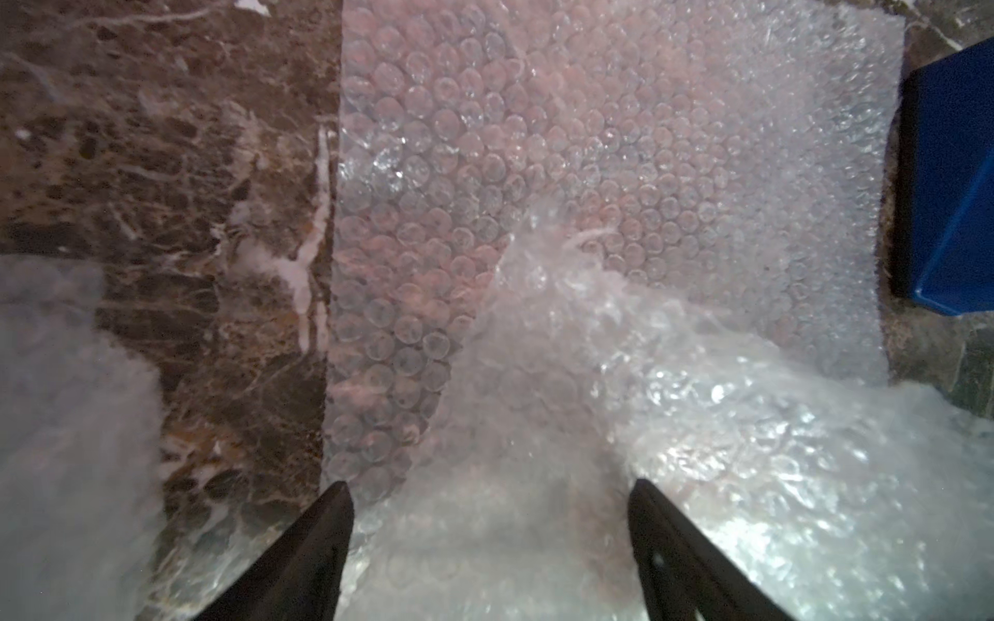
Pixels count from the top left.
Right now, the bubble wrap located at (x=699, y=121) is 17.7 centimetres from the gripper tips.
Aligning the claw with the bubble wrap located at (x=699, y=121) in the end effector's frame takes 9.9 centimetres to the right and 8.5 centimetres up.
